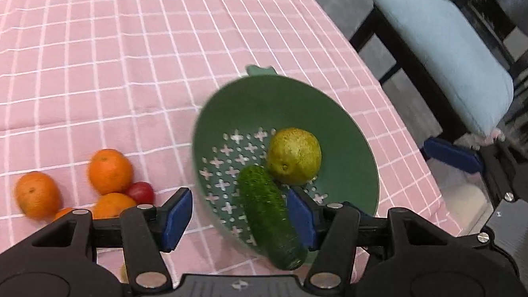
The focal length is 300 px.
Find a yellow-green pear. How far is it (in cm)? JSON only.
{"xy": [294, 156], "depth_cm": 29.5}
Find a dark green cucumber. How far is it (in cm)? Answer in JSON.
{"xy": [270, 211], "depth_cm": 21.9}
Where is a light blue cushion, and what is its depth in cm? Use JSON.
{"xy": [448, 56], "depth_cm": 52.1}
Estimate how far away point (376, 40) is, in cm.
148.5
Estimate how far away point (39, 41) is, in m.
0.337
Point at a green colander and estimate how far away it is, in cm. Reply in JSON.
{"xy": [341, 112], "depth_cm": 32.2}
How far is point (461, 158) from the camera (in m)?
0.174
